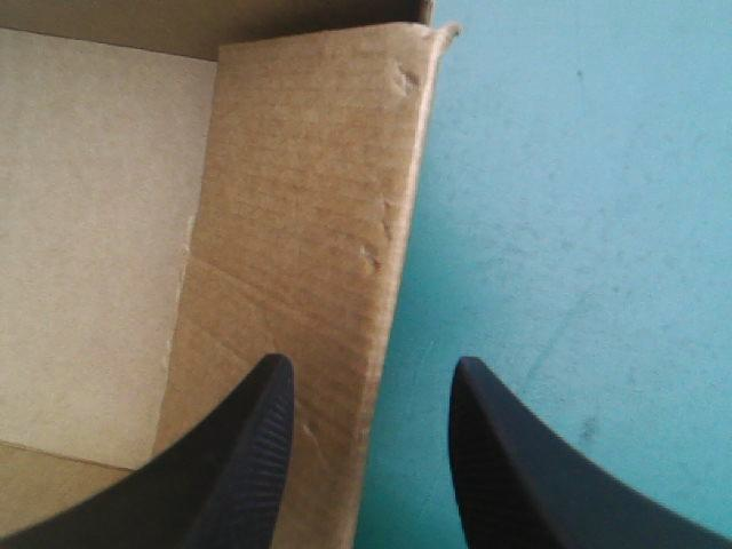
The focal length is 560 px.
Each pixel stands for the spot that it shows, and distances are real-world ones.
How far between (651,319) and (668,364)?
0.019m

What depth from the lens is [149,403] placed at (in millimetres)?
235

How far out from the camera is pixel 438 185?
8.94 inches

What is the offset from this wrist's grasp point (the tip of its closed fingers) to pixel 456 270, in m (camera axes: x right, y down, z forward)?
(0.036, -0.023, 0.106)

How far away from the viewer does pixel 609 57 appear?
22.1cm

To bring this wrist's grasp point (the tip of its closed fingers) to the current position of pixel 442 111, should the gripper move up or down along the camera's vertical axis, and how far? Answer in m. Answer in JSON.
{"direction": "up", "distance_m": 0.087}

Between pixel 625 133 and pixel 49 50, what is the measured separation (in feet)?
0.754

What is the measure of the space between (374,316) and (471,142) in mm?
125

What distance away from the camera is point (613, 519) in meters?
0.066

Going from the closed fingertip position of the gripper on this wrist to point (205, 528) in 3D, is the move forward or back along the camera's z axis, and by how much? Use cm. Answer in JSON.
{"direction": "back", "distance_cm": 6.0}

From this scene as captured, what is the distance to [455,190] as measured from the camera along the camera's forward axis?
0.744 feet

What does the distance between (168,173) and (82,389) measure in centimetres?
9.7

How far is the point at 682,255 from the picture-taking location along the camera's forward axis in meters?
0.223

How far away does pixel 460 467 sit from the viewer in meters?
0.109

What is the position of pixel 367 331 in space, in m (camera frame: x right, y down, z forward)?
(0.001, 0.018, 0.123)

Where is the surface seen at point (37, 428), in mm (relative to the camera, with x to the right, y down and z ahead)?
(-137, 75, 238)

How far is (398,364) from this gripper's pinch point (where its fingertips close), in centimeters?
11.1

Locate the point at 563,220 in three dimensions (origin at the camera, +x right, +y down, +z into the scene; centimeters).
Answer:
(7.9, -1.1, 22.5)

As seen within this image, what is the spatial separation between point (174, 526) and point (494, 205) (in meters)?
0.186

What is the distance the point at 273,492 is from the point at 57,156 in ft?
0.608

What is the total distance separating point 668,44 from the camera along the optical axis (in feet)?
0.721

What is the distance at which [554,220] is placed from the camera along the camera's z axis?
225mm
